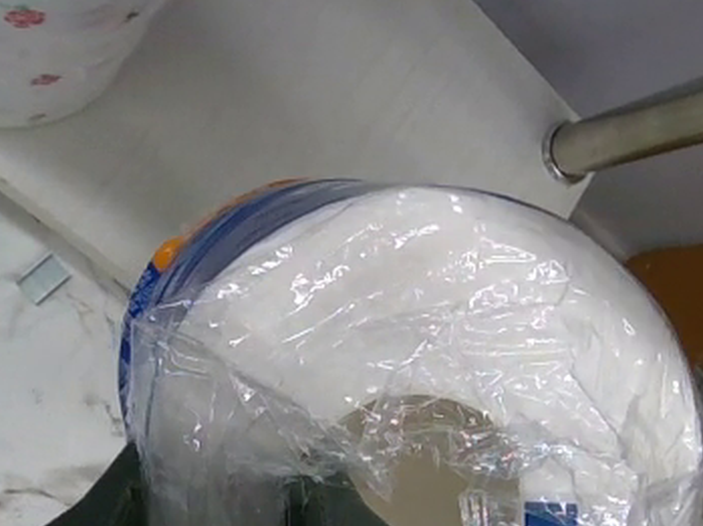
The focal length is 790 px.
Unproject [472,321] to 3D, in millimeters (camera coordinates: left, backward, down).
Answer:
(-20, -132, 10)

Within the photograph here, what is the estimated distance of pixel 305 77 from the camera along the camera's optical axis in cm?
33.4

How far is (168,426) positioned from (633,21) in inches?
12.65

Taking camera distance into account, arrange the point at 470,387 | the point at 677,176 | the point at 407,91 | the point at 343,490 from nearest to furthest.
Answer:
1. the point at 343,490
2. the point at 470,387
3. the point at 407,91
4. the point at 677,176

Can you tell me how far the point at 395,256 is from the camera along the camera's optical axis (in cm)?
13.0

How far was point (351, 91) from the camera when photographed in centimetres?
34.4

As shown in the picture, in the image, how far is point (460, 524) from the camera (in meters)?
0.135

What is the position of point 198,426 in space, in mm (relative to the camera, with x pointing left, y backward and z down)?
(23, -116, 25)

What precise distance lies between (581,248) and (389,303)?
0.121 feet

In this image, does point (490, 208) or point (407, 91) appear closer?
point (490, 208)

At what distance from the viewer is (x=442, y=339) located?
0.130 metres

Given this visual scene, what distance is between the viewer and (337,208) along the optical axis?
0.421ft

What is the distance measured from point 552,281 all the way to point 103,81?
0.189 meters

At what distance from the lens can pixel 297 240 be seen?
125 mm

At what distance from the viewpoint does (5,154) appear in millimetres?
270

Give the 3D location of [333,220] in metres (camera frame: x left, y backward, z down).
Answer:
(0.003, -0.127, -0.006)

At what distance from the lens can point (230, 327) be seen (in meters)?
0.119

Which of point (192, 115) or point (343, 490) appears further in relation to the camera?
point (192, 115)

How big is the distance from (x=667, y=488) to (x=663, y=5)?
0.876 ft

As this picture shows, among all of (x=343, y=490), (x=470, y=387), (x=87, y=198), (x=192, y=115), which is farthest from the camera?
(x=192, y=115)

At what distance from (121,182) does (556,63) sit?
22.9 centimetres

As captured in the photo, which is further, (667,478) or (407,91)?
(407,91)

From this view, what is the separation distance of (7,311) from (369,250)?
247 mm
